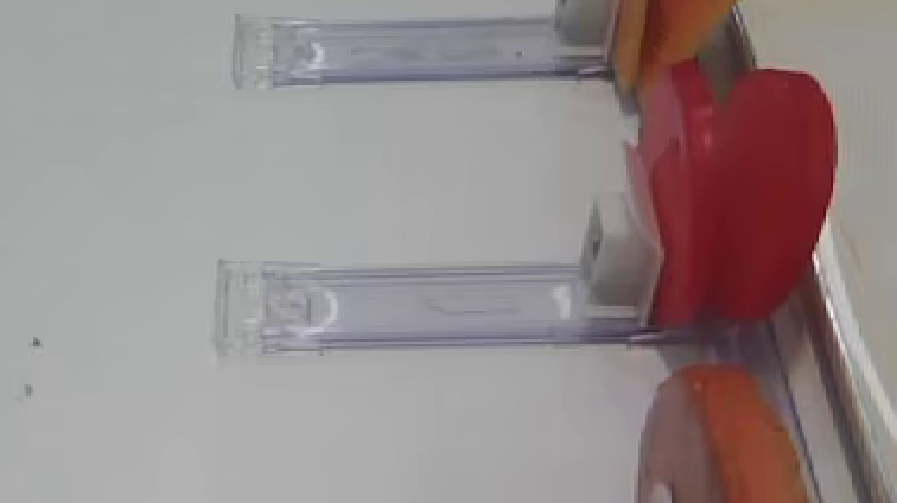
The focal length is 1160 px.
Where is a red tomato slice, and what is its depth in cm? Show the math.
Position in the image: (779, 148)
Edge pixels: (765, 317), (782, 73)
Size in pixels = sqrt((782 - 765)**2 + (317 - 73)**2) = 245 px
Physical size ~ 7.3 cm
Depth = focal length * physical size / size in pixels = 1160 * 7.3 / 245 = 34.6 cm
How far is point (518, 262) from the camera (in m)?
0.42
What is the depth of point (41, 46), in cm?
49.5
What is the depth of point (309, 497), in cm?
36.1
